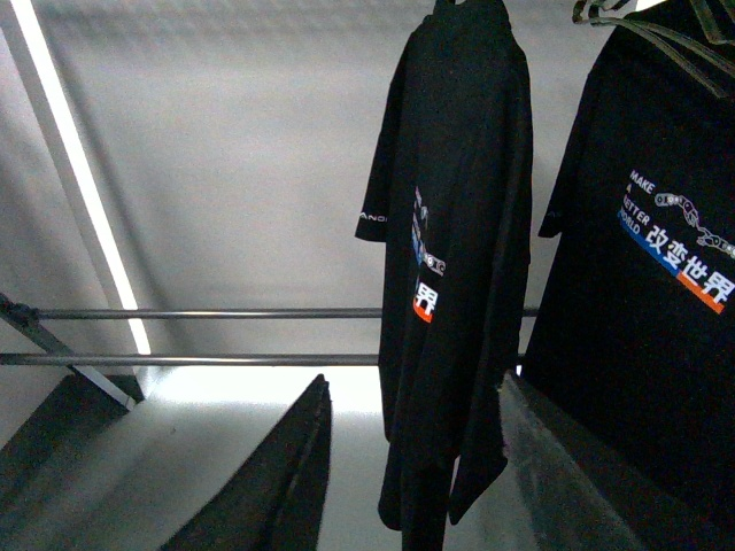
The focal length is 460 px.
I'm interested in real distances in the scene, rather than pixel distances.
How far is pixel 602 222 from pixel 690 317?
0.631ft

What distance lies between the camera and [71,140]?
1.238 meters

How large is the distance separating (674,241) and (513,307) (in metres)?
0.325

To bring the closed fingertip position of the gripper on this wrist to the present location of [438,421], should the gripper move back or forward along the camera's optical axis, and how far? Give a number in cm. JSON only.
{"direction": "forward", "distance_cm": 29.9}

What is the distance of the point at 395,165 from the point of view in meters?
0.601

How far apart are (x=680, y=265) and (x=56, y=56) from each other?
4.623ft

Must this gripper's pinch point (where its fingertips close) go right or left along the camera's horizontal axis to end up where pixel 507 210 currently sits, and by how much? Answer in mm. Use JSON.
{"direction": "right", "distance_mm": 84}

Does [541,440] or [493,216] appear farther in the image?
[493,216]

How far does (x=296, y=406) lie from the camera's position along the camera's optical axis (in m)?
0.085

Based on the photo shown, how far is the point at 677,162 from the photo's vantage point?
50.5 cm

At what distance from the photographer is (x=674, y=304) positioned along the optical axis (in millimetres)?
542

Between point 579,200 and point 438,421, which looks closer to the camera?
point 438,421

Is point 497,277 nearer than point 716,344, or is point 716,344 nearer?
point 497,277

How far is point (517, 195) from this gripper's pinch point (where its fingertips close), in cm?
22.8

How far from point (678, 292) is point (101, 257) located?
147.7 centimetres

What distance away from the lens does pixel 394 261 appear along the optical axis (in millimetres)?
634

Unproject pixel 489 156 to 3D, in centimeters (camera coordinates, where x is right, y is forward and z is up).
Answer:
(7.9, 29.5, 8.1)

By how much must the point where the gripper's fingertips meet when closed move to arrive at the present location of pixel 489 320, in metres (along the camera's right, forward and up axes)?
(0.080, 0.232, -0.006)

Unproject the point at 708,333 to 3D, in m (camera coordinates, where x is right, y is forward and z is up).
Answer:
(0.374, 0.498, -0.058)

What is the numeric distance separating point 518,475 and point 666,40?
45.5 cm

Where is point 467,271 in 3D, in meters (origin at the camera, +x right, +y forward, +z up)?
(0.071, 0.327, 0.007)

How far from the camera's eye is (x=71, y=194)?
1.297 m

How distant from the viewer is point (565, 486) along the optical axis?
0.068 meters

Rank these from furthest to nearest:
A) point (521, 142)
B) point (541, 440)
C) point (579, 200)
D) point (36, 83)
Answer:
point (36, 83), point (579, 200), point (521, 142), point (541, 440)

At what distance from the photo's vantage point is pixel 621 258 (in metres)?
0.625

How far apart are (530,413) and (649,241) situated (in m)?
0.589

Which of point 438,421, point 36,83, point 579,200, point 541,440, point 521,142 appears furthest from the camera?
point 36,83
